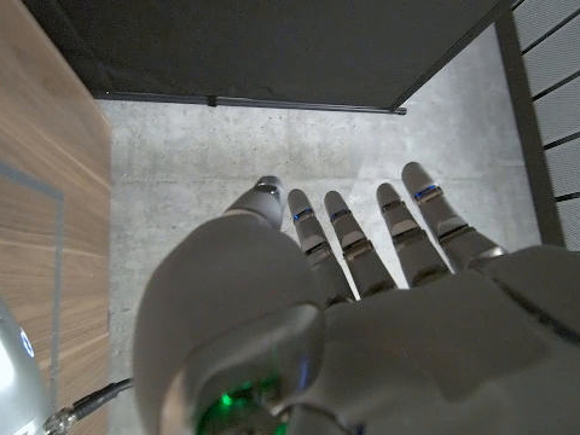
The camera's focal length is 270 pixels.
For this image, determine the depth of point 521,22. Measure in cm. 112.8 cm.
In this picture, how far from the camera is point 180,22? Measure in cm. 49.9 cm.
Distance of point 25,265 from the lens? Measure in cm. 42.9 cm.
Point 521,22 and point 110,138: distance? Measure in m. 1.639 m.
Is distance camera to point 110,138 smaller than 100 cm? Yes.
